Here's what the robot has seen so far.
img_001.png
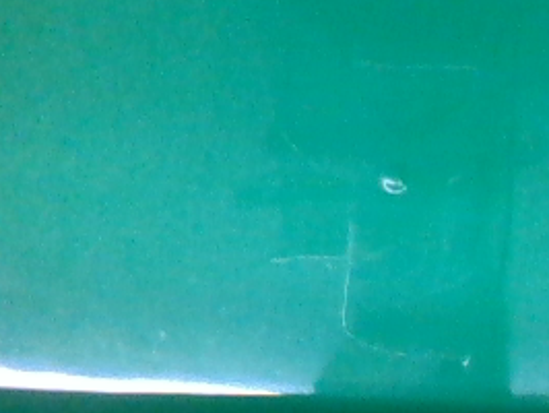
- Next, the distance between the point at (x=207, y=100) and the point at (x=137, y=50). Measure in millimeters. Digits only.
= 28
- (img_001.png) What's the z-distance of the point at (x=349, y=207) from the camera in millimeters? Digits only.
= 436
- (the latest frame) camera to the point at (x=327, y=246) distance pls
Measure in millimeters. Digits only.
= 440
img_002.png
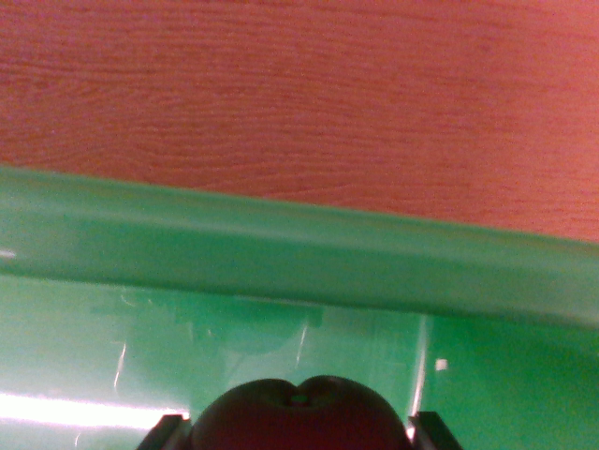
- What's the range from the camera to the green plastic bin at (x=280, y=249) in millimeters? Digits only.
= 77
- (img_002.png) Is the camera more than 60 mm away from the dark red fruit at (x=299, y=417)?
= Yes
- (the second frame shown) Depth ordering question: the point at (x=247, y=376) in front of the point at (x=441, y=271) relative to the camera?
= No
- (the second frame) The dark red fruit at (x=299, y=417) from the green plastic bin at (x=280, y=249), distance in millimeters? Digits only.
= 55
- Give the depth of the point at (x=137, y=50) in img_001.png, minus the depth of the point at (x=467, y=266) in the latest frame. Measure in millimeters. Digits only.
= 348
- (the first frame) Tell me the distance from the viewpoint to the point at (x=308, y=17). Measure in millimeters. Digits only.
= 422
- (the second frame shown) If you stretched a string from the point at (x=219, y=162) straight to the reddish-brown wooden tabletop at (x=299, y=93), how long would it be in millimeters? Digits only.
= 37
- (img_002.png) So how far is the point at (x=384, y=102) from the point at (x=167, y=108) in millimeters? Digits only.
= 75
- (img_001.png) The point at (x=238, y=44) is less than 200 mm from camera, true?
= No
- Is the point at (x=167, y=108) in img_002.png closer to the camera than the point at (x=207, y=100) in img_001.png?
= Yes
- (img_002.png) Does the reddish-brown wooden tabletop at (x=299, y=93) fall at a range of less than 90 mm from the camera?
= No
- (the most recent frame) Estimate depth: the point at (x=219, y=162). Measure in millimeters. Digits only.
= 197
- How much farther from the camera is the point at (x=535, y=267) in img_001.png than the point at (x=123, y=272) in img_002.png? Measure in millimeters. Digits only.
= 359
